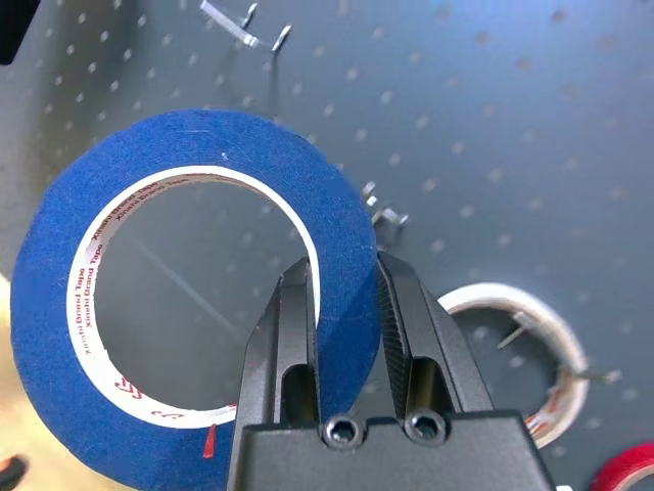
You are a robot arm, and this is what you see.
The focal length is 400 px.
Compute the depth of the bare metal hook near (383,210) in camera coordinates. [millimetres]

257 mm

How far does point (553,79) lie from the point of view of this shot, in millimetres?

220 mm

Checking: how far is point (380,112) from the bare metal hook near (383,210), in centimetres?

6.1 cm

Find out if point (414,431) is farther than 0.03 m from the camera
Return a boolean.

true

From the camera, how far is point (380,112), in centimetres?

25.0 cm

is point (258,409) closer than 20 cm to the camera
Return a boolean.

true

